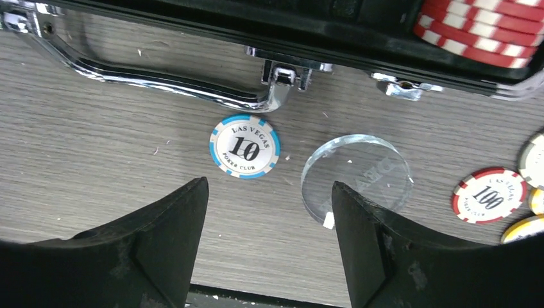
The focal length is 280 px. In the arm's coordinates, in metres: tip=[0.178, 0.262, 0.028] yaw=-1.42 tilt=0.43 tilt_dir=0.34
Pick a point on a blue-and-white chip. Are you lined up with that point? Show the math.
Blue-and-white chip: pixel (244, 141)
Going straight down, the gripper lands at: (270, 171)
Gap right in the image ≈ -0.015 m
Gap up in the image ≈ 0.019 m
Image right, in the arm's axes = (cos(yaw), sin(yaw)) = (cos(-1.42), sin(-1.42)) = (0.150, -0.989)
Image up, in the arm's axes = (-sin(yaw), cos(yaw)) = (0.989, 0.150)
Move = gap right × image right + gap up × image up = -0.015 × (0.150, -0.989) + 0.019 × (0.989, 0.150) = (0.017, 0.018) m
Target = tip + move = (0.178, 0.262) + (0.017, 0.018) = (0.195, 0.280) m
Length of the move = √(0.017² + 0.018²) = 0.025 m
Lined up (within 0.02 m)? 0.025 ≥ 0.02, so no
